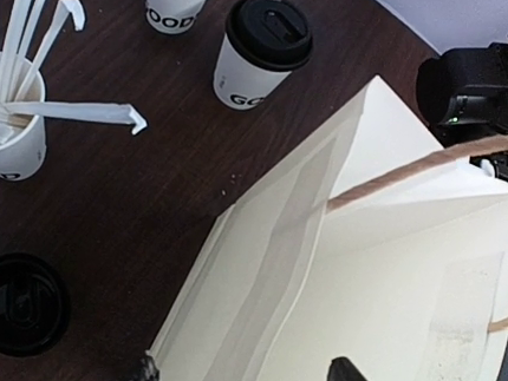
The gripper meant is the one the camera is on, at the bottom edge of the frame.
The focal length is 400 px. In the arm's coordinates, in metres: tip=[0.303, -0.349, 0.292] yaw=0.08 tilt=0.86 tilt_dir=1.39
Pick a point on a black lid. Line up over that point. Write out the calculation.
Black lid: pixel (20, 297)
Where the gripper would land: (157, 340)
Error right in the image ≈ -0.126 m
Error up in the image ≈ 0.025 m
Image right, in the arm's axes = (cos(yaw), sin(yaw)) = (cos(0.08), sin(0.08)) = (0.997, 0.080)
Image up, in the arm's axes = (-sin(yaw), cos(yaw)) = (-0.080, 0.997)
Move = error right × image right + error up × image up = -0.126 × (0.997, 0.080) + 0.025 × (-0.080, 0.997) = (-0.128, 0.015) m
New position = tip + move = (0.303, -0.349) + (-0.128, 0.015) = (0.175, -0.334) m
Distance to move = √((-0.128)² + 0.015²) = 0.129 m
Lined up to begin with (within 0.02 m)? 0.129 ≥ 0.02, so no
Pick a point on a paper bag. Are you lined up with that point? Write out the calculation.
Paper bag: pixel (392, 282)
Where the gripper would land: (157, 340)
Error right in the image ≈ 0.113 m
Error up in the image ≈ 0.036 m
Image right, in the arm's axes = (cos(yaw), sin(yaw)) = (cos(0.08), sin(0.08)) = (0.997, 0.080)
Image up, in the arm's axes = (-sin(yaw), cos(yaw)) = (-0.080, 0.997)
Move = error right × image right + error up × image up = 0.113 × (0.997, 0.080) + 0.036 × (-0.080, 0.997) = (0.110, 0.045) m
New position = tip + move = (0.303, -0.349) + (0.110, 0.045) = (0.413, -0.304) m
Distance to move = √(0.110² + 0.045²) = 0.119 m
Lined up (within 0.02 m)? 0.119 ≥ 0.02, so no
